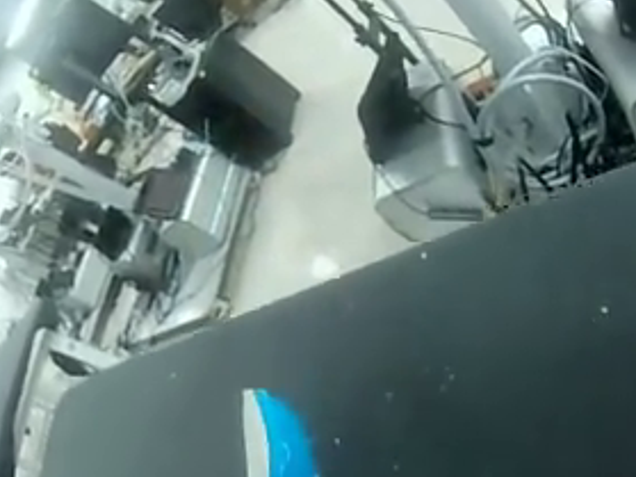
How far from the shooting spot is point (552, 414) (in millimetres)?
150

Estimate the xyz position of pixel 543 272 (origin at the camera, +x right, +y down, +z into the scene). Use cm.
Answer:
(9.4, 1.1, 18.5)

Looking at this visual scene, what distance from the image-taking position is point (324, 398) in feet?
0.770

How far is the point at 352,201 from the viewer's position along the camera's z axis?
1606 millimetres

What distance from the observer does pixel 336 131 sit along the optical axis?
193.8cm

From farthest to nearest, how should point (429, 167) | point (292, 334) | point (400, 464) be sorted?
point (429, 167) > point (292, 334) > point (400, 464)

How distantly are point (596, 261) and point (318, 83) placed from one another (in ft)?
7.500

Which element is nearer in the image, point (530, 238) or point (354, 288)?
point (530, 238)

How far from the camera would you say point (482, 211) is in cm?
97.4

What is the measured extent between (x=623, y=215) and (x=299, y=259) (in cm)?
149.0

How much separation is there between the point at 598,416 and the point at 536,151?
36.78 inches

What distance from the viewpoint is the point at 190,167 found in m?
2.022

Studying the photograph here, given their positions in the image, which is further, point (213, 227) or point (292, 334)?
point (213, 227)

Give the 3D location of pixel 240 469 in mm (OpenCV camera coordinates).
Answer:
(-44, 130, 249)

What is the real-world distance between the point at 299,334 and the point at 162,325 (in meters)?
1.864

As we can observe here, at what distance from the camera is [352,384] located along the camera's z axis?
22.6 centimetres

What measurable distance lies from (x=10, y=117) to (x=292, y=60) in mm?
1662

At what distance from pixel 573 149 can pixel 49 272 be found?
339.8 cm

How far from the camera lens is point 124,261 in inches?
84.62

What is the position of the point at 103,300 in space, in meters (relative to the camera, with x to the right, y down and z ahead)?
(-1.373, 0.357, 2.863)

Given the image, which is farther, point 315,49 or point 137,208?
point 315,49

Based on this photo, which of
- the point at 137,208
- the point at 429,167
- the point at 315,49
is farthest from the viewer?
the point at 315,49

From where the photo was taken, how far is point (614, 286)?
158 mm
